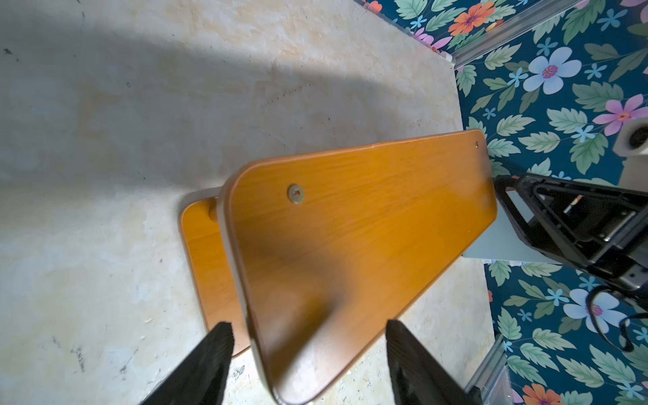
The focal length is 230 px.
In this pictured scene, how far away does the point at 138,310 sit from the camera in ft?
0.577

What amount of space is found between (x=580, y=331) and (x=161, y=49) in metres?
0.929

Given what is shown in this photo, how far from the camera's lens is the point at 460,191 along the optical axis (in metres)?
0.199

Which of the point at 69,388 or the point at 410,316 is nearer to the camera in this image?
the point at 69,388

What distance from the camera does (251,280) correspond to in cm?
8.1

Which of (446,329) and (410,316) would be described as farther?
(446,329)

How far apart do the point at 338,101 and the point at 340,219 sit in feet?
0.888

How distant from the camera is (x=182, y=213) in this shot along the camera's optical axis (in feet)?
0.644

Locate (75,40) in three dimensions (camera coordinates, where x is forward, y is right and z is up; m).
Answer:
(0.170, -0.180, 0.116)

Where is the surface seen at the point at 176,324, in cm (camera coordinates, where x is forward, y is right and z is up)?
(19.0, -11.5, -9.4)

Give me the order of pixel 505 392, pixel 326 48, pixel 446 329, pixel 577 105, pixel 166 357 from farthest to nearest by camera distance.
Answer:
pixel 505 392, pixel 577 105, pixel 446 329, pixel 326 48, pixel 166 357

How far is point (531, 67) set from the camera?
545mm

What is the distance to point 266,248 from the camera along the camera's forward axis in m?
0.086

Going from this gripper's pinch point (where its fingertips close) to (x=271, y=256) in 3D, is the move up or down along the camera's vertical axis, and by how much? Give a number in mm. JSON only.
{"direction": "up", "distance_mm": 32}

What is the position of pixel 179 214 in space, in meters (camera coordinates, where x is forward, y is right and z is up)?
(0.198, -0.118, -0.009)

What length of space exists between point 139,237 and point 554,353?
35.62 inches

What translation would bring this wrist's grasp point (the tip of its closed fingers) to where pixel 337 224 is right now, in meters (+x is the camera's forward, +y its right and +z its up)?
(0.014, 0.011, 0.041)

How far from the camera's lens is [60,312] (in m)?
0.152

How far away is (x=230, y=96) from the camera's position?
0.237 m

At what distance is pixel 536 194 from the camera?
20.5 centimetres

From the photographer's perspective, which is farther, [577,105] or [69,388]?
[577,105]

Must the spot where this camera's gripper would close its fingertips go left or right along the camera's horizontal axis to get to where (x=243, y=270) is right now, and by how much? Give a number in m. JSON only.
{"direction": "left", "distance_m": 0.025}

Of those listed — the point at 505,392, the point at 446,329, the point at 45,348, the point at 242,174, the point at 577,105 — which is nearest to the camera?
the point at 242,174

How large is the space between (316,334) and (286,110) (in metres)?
0.245

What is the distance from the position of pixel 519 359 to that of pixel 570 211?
0.681 meters

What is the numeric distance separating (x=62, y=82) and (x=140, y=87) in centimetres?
4.6

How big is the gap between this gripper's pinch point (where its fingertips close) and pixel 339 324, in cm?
1.4
